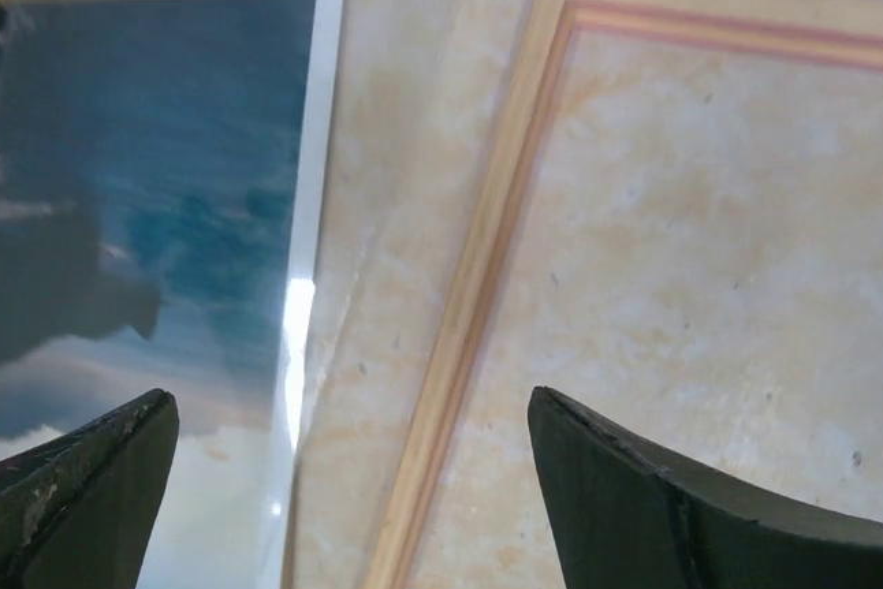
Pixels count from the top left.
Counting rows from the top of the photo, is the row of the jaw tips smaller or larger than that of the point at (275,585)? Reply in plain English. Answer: The row number is smaller for the jaw tips.
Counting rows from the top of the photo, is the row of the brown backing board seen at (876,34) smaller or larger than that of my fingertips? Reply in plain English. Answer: The row number is smaller for the brown backing board seen at (876,34).
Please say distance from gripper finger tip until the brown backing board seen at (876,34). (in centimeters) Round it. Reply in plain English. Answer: Measured from the fingertips, the brown backing board seen at (876,34) is 29 cm away.
